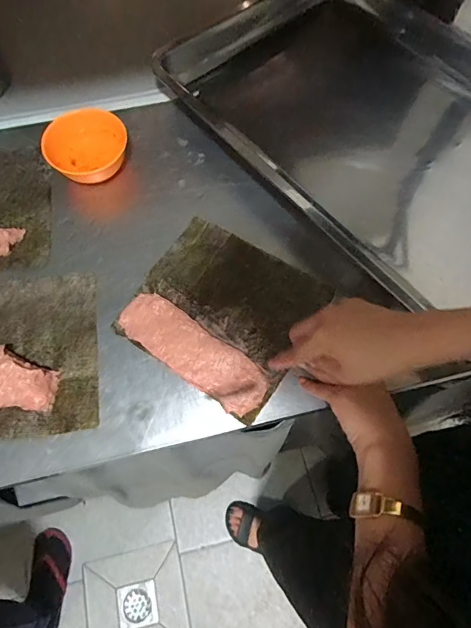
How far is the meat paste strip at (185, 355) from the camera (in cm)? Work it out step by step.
Edge pixels: (129, 303), (261, 402)
Real span ≈ 18.5 cm
Span in pixels = sqrt((261 - 129)^2 + (402 - 303)^2) = 165 px
Focal length ≈ 420 px
Depth = focal length * real span / span in pixels = 420 * 18.5 / 165 = 47.1 cm
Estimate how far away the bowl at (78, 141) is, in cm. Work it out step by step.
Edge pixels: (40, 144), (127, 144)
Real span ≈ 11.3 cm
Span in pixels = 127 - 40 = 87 px
Depth = focal length * real span / span in pixels = 420 * 11.3 / 87 = 54.6 cm
